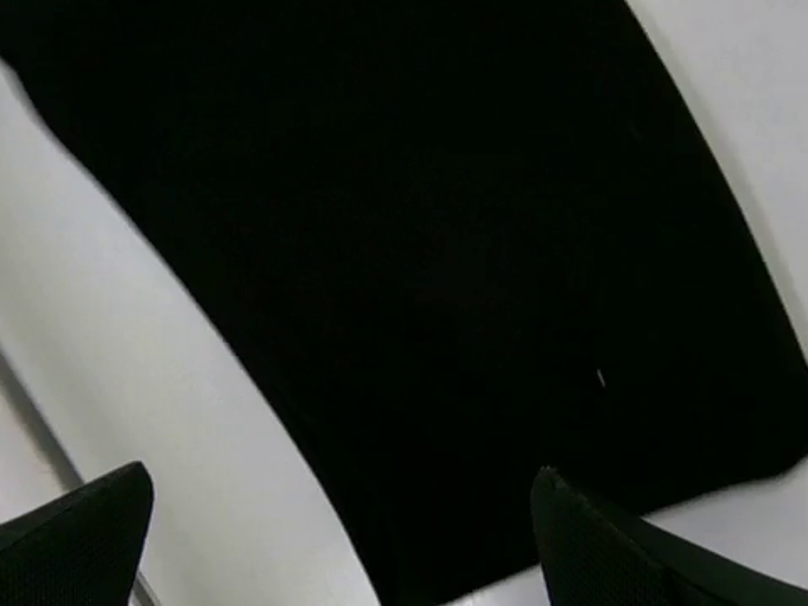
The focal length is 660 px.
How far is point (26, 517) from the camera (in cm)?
10.8
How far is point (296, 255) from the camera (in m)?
0.271
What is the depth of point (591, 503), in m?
0.116
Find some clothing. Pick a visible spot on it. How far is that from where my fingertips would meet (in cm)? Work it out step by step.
Where the fingertips would meet: pixel (339, 477), depth ≈ 14.9 cm
Clothing: pixel (446, 211), depth ≈ 24.5 cm
Forward = object depth − fingertip depth = 24.5 − 14.9 = 9.6 cm
Right of the fingertips ≈ 3.6 cm
Down from the fingertips ≈ -8.6 cm
Distance = √(forward² + right² + down²) = √(9.6² + 3.6² + (-8.6)²) = 13.4 cm
